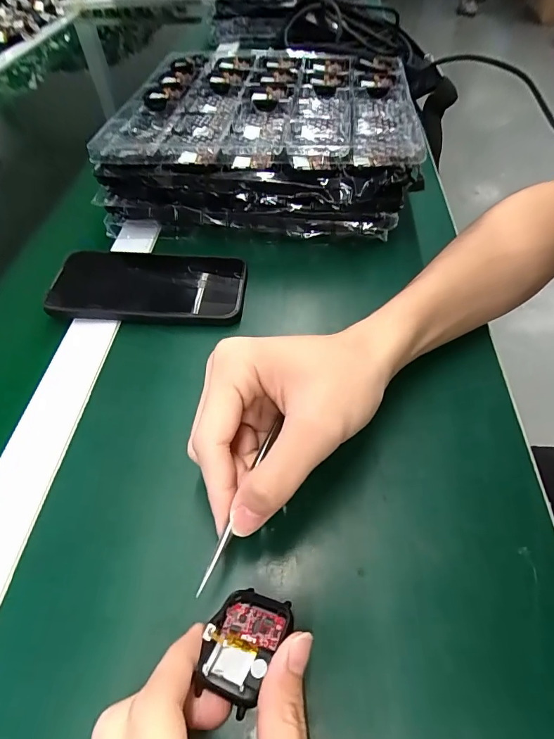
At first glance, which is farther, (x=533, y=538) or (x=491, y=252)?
(x=491, y=252)

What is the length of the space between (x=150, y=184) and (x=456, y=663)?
1.339ft

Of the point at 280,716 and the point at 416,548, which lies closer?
the point at 280,716

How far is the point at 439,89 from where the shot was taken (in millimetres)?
534

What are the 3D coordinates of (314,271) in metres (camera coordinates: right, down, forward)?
(0.037, -0.096, 0.397)

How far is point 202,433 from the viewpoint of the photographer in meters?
0.200

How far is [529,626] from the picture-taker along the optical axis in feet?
0.674

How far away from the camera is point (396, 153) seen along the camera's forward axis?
0.333 meters

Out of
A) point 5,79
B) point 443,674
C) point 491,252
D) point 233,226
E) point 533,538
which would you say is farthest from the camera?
point 5,79

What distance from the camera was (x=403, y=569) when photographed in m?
0.234

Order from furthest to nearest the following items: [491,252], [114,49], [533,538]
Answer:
[114,49]
[491,252]
[533,538]

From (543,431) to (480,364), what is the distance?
115.0cm

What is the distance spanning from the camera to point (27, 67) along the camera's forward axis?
41.72 inches

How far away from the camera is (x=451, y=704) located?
0.193 m

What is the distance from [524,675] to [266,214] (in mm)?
361

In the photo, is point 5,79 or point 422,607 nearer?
point 422,607

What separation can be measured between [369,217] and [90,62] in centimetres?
138.1

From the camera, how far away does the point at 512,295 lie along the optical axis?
0.300 metres

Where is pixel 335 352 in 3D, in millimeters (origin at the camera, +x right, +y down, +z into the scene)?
(32, -9, 226)

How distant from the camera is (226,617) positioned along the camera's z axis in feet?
0.659

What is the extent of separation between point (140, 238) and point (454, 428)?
1.103 ft

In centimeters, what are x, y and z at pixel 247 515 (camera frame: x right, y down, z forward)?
(-1.4, 7.0, 19.5)
